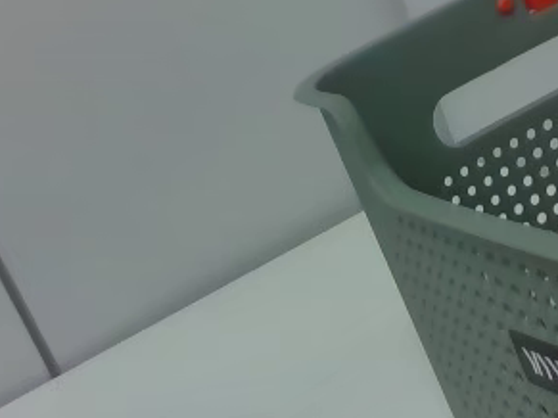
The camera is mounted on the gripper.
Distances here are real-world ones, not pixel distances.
The straight-line distance between pixel 144,169 and pixel 472,150 is 392 millimetres.
From the camera's viewpoint, the closer of pixel 144,169 and pixel 399,137 is pixel 399,137.
The depth of pixel 104,106 is 873 millimetres.
From the viewpoint of this photo, pixel 234,110 is 907 millimetres away.
The image puts pixel 35,198 at a depth of 871 millimetres.
Looking at pixel 472,150 and pixel 93,407, the one further back is pixel 93,407.
Measured point to point, pixel 35,198 and pixel 399,137 are 412 millimetres apart.
